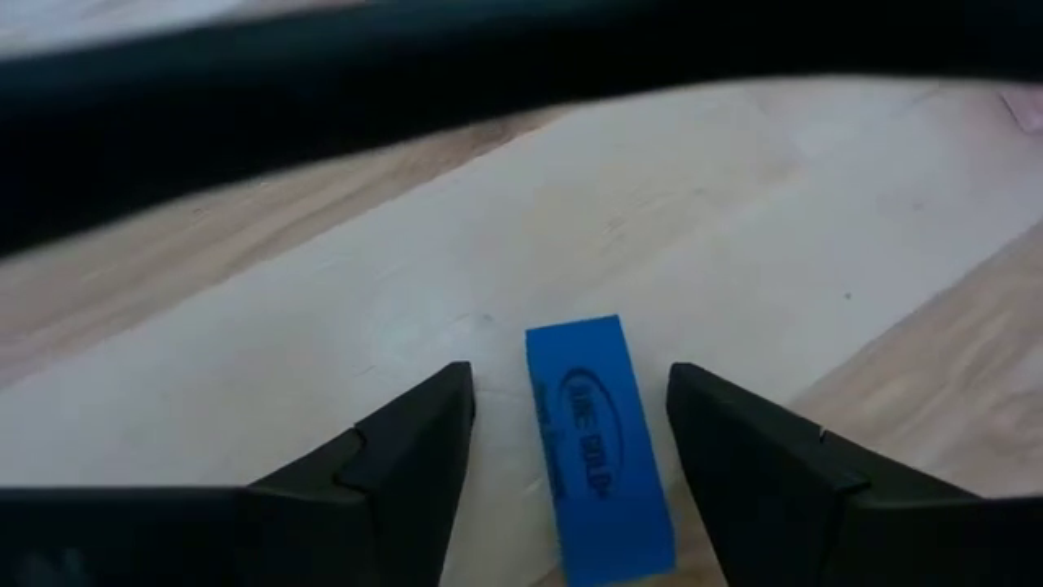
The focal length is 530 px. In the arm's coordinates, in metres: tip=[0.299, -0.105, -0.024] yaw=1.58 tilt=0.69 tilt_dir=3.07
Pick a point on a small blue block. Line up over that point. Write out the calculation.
Small blue block: at (595, 444)
Going straight down, the gripper lands at: (574, 390)
Error right in the image ≈ 0.001 m
Error up in the image ≈ -0.011 m
Image right, in the arm's axes = (cos(yaw), sin(yaw)) = (cos(1.58), sin(1.58)) = (-0.009, 1.000)
Image up, in the arm's axes = (-sin(yaw), cos(yaw)) = (-1.000, -0.009)
Move = error right × image right + error up × image up = 0.001 × (-0.009, 1.000) + (-0.011) × (-1.000, -0.009) = (0.011, 0.001) m
Target = tip + move = (0.299, -0.105) + (0.011, 0.001) = (0.310, -0.104) m
Distance to move = √(0.011² + 0.001²) = 0.011 m
Lined up already (within 0.02 m)? 0.011 < 0.02, so yes
